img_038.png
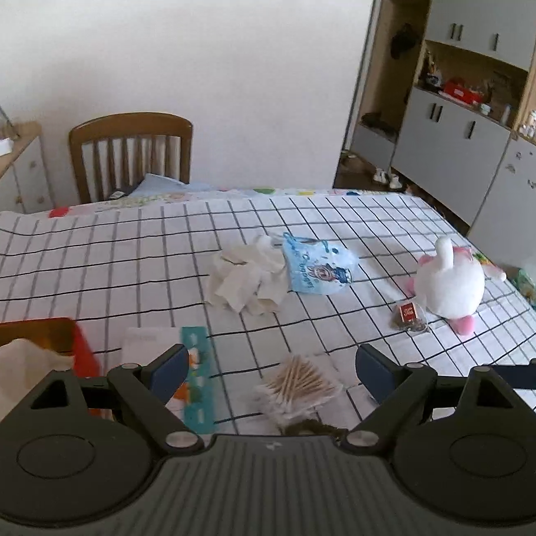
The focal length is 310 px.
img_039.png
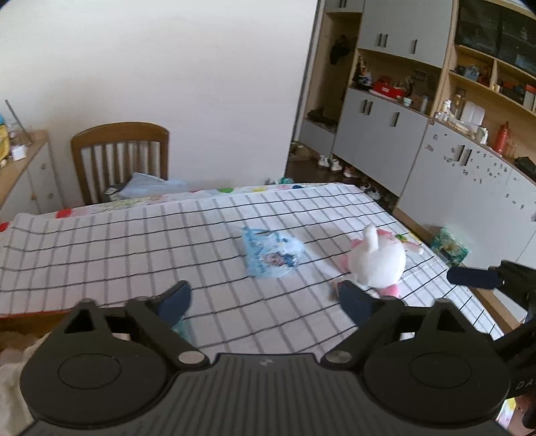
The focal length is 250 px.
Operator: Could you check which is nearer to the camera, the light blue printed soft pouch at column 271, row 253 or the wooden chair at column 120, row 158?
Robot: the light blue printed soft pouch
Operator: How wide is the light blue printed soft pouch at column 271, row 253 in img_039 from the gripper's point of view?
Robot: about 10.1 cm
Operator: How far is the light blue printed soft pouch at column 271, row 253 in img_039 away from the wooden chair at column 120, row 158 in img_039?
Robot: about 90.1 cm
